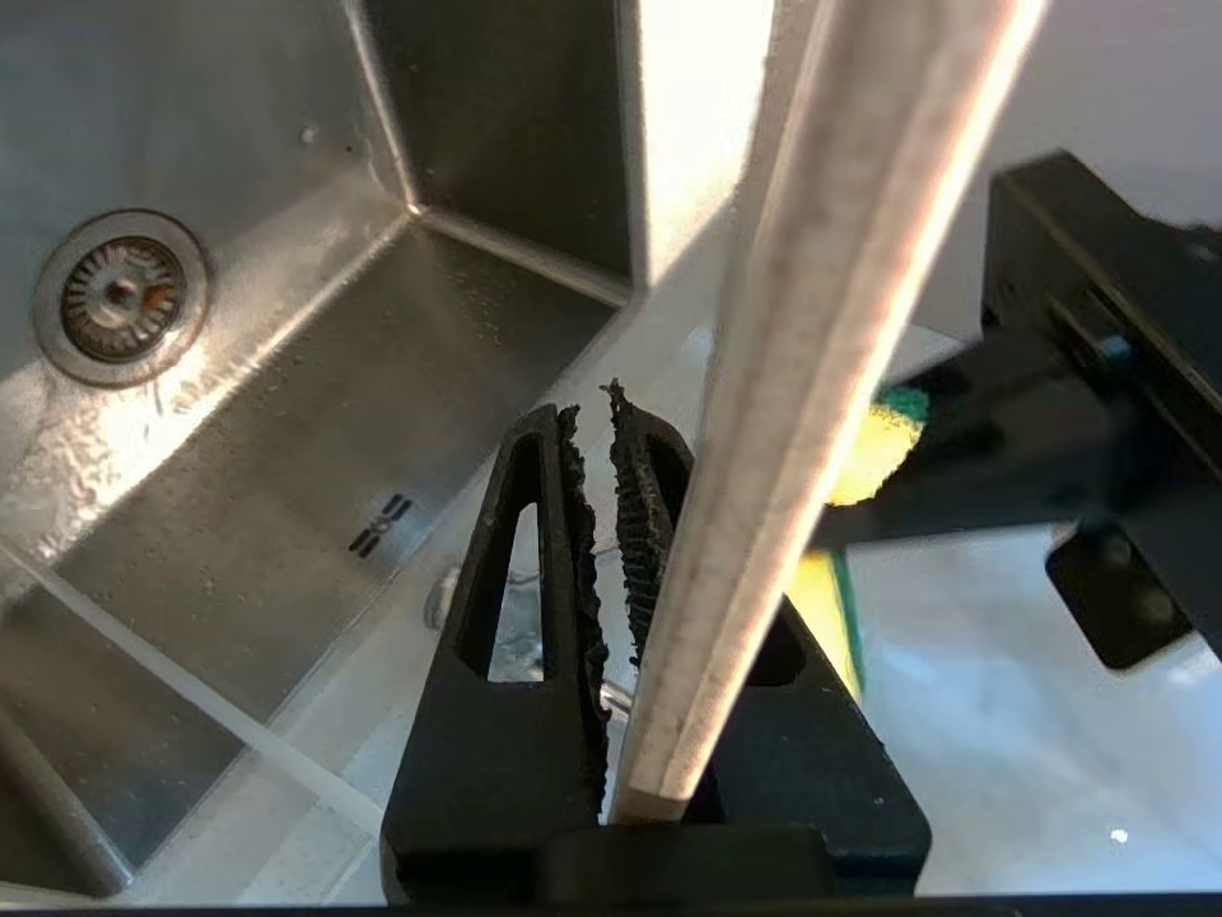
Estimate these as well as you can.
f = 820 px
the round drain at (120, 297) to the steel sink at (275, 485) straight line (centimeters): 15
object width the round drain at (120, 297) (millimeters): 115
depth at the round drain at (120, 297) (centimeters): 51
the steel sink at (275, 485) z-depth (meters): 0.56
